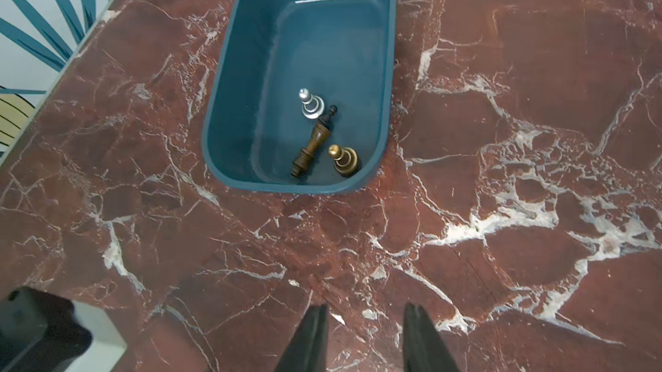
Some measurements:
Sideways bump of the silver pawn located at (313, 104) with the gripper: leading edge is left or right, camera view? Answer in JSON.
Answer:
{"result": "left"}
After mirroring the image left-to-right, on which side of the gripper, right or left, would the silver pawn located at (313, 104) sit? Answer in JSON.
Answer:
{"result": "right"}
